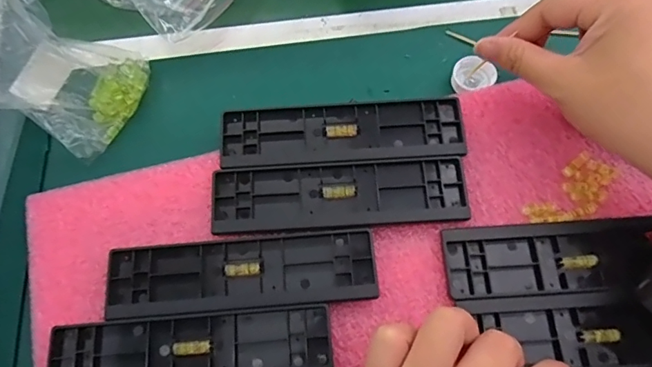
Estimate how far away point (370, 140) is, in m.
0.31
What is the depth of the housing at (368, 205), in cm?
30.3
